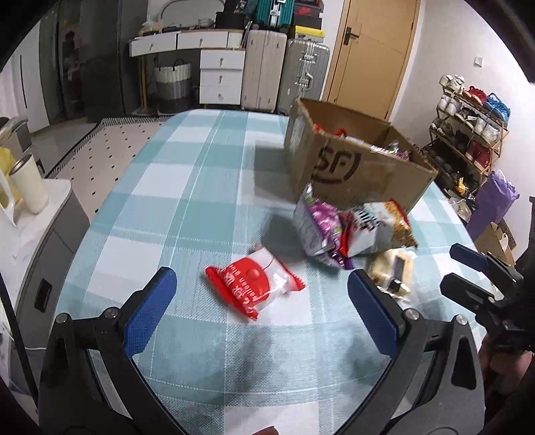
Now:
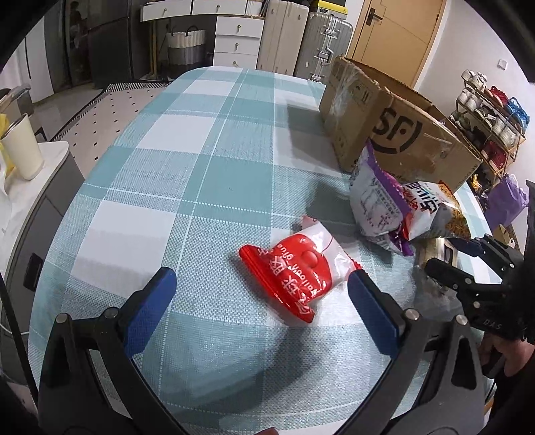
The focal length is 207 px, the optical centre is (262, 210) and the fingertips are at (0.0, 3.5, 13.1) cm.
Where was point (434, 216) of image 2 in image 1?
[375, 233]
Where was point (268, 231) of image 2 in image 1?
[229, 256]
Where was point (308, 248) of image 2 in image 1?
[252, 267]
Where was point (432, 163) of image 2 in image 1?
[381, 185]
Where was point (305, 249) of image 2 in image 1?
[250, 267]
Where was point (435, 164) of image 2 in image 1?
[384, 185]
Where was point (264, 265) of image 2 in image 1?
[221, 279]
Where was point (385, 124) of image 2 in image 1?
[324, 161]
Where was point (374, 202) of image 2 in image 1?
[305, 230]
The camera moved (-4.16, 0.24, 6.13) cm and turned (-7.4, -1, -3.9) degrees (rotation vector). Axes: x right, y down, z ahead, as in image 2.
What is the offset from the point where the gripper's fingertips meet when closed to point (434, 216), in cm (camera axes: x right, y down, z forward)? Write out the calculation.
Match in image 1: (375, 233)
Lens distortion: too large to triangulate
Depth by eye ~ 15.5 cm
Right of the camera ~ 17.5 cm
Down from the camera ~ 0.7 cm
From the fingertips = (right, down, depth) - fingertips = (17.5, 0.7, 15.5) - (0.0, 3.5, 13.1) = (17.5, -2.8, 2.4) cm
Between the fingers? no
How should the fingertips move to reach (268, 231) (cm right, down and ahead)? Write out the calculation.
Match in image 1: (229, 256)
Lens distortion: small
Without the rotation = (229, 256) rotated by (7.4, 1, 3.9) degrees = (231, 226)
Parallax in x = 231 - 268 = -37 px
Pixels from centre = 231 - 262 = -31 px
Depth = (focal length * move right - pixels from centre * move ahead) / parallax = (207 * (-4.16) - (-31) * 6.13) / (-37) = (-861.12 - (-190.03)) / (-37) = -671.09 / (-37) = 18.1 cm
Right of the camera = (x - centre x) * depth / focal length = (268 - 262) * 18.1 / 207 = 0.5 cm
Down from the camera = (y - centre y) * depth / focal length = (231 - 210) * 18.1 / 207 = 1.8 cm
From the fingertips = (right, down, depth) - fingertips = (0.5, 1.8, 18.1) - (0.0, 3.5, 13.1) = (0.5, -1.7, 5.0) cm
Between the fingers? no
